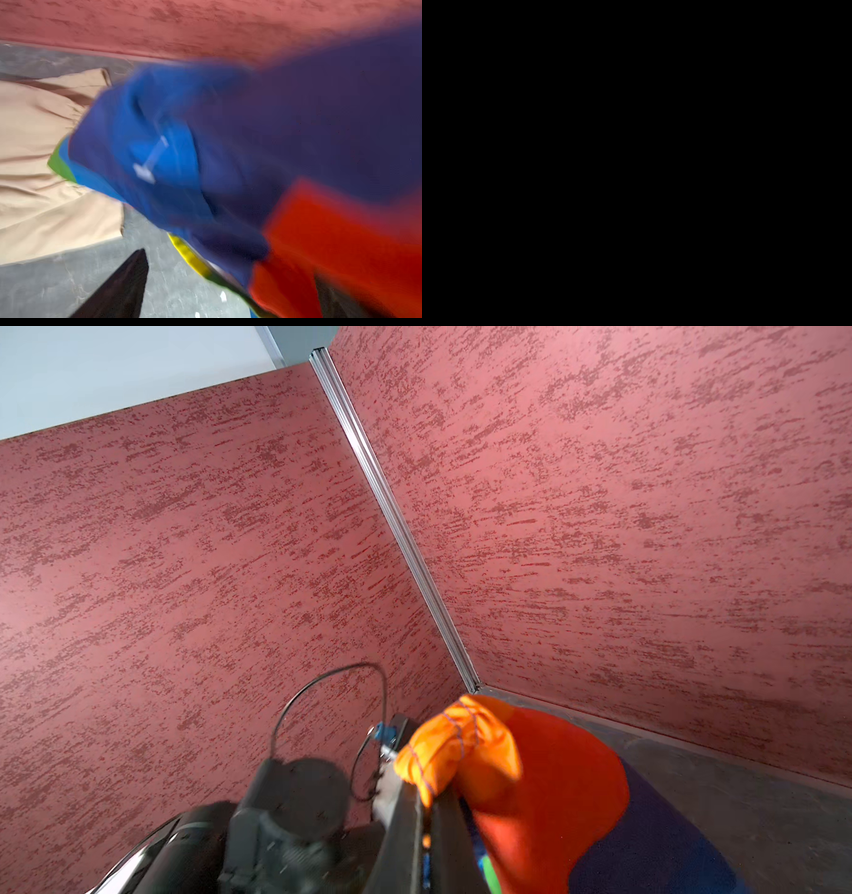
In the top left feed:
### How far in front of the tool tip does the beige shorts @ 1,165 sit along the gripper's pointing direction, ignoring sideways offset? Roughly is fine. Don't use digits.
Twenty-two centimetres

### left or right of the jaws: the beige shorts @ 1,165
Left

